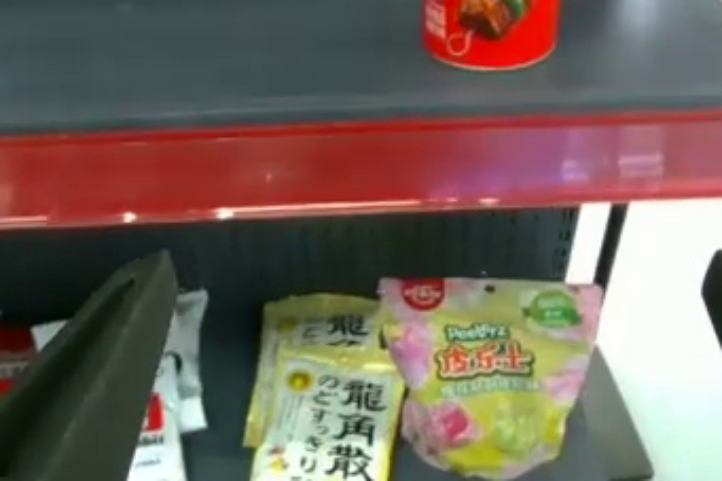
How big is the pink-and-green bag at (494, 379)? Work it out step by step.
Real size ≈ 15.2 cm
Edges: (403, 379), (585, 379)
Size in pixels = 585 - 403 = 182 px
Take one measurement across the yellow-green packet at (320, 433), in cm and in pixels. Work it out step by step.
Real size ≈ 11.8 cm
Edges: (269, 426), (392, 444)
Size in pixels = sqrt((392 - 269)^2 + (444 - 426)^2) = 124 px
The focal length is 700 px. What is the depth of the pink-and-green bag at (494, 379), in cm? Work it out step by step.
Distance from the camera = focal length * real size / size in pixels = 700 * 15.2 / 182 = 58.5 cm
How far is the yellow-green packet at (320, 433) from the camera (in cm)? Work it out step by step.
Distance from the camera = focal length * real size / size in pixels = 700 * 11.8 / 124 = 66.6 cm
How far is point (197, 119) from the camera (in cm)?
29.5
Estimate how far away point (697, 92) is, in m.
0.304
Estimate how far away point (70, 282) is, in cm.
77.4
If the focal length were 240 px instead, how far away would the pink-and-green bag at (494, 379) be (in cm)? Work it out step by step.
Distance from the camera = focal length * real size / size in pixels = 240 * 15.2 / 182 = 20.0 cm
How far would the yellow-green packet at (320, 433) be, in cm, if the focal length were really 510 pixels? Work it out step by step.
Distance from the camera = focal length * real size / size in pixels = 510 * 11.8 / 124 = 48.5 cm
